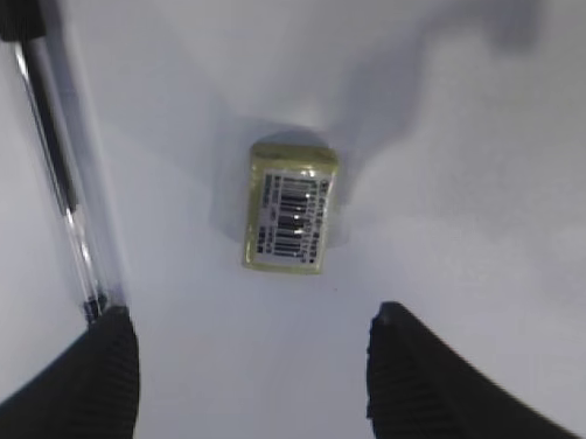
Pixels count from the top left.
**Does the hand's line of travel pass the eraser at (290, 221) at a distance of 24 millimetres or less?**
yes

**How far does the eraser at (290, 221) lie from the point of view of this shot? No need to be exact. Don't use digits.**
one hundred forty-seven millimetres

